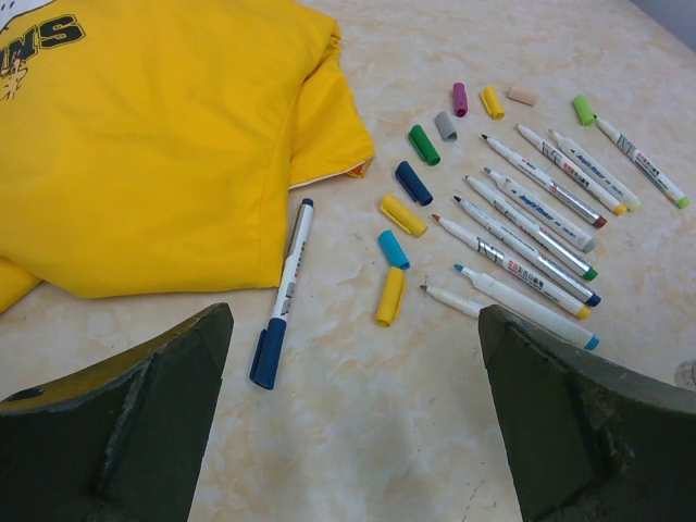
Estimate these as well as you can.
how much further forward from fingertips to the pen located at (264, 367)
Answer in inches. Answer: 1.1 in
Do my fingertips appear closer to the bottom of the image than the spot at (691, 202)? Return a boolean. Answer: true
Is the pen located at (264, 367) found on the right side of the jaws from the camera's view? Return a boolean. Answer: false
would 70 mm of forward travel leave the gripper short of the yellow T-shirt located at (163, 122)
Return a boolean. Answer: true
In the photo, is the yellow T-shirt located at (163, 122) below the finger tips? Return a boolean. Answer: false
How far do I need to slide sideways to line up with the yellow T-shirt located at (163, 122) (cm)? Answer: 12.5 cm left
